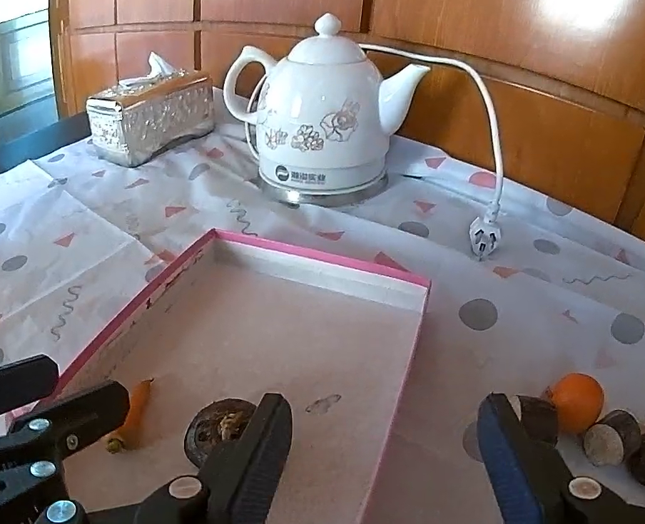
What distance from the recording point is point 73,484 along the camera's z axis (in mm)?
194

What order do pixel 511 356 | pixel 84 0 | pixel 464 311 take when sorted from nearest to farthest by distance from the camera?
pixel 511 356, pixel 464 311, pixel 84 0

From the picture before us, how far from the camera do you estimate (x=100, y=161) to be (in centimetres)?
58.1

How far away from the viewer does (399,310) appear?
1.043 ft

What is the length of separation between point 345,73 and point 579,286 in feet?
1.000

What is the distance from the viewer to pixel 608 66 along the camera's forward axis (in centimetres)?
35.2

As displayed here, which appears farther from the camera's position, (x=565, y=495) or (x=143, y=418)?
(x=143, y=418)

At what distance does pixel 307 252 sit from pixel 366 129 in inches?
6.46

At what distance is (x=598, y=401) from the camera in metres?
0.218

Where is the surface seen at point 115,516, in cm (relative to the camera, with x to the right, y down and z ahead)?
(-4.4, 5.0, 7.1)

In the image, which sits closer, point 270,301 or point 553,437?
point 553,437

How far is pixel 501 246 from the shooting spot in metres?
0.407

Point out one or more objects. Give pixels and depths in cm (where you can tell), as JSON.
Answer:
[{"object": "small carrot", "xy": [137, 412]}, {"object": "white kettle", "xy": [322, 116], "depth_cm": 41.0}, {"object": "silver tissue box", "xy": [151, 123], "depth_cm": 55.4}, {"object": "pink-rimmed tray", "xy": [322, 280], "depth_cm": 33.8}, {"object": "dark round fruit", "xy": [219, 426], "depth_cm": 20.6}]

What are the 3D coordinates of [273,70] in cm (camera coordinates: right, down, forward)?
(-5.7, -20.5, 44.0)

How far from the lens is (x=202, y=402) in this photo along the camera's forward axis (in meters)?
0.249

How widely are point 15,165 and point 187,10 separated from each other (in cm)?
41.8

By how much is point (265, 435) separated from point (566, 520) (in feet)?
0.225

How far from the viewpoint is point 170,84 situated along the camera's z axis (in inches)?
22.10
